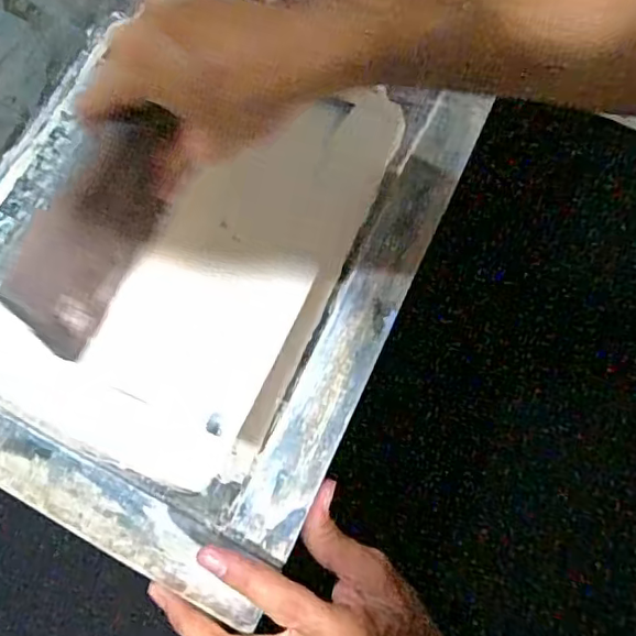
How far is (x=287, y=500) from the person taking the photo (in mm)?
349

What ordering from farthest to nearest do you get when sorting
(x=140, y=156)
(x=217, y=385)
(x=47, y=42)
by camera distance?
(x=47, y=42) > (x=217, y=385) > (x=140, y=156)

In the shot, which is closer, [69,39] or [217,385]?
[217,385]

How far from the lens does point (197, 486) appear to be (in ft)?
1.23

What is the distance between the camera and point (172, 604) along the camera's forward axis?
32.9 centimetres

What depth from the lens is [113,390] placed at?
0.39 m

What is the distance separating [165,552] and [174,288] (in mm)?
168

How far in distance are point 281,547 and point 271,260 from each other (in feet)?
0.60

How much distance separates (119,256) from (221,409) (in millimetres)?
115

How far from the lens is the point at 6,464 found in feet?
1.09

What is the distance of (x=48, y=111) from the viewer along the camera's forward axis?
1.463 feet

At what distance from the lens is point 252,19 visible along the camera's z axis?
301 millimetres

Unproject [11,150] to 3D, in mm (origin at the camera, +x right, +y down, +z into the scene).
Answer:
(-226, -124, 432)

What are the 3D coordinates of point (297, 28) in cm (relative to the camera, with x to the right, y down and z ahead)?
(-1.1, -13.8, 29.9)

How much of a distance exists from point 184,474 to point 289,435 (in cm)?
7.1

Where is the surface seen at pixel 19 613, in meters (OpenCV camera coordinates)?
(-0.187, 0.184, 0.374)

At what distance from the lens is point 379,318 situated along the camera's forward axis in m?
0.39

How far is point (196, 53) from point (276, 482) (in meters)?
0.23

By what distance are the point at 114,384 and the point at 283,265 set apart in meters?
0.14

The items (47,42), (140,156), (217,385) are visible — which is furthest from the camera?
(47,42)

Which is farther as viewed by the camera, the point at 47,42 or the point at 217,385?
the point at 47,42

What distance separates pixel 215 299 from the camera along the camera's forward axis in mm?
419
